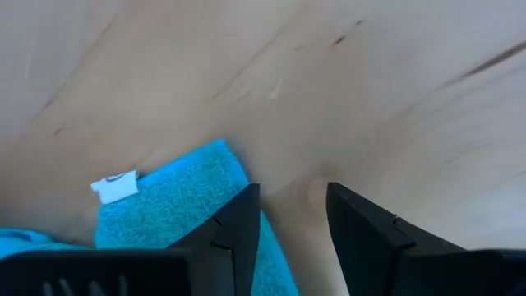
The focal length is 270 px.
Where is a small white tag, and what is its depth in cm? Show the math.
Pixel: (116, 187)
Endpoints: (113, 175), (120, 199)
Apparent span = √((120 - 113)² + (199 - 175)²) = 25 px
Real span ≈ 1.2 cm
Distance = focal length · real span / apparent span = 270 · 1.2 / 25 = 13.0 cm
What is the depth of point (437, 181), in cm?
10.4
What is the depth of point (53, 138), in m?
0.128
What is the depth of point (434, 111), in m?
0.095
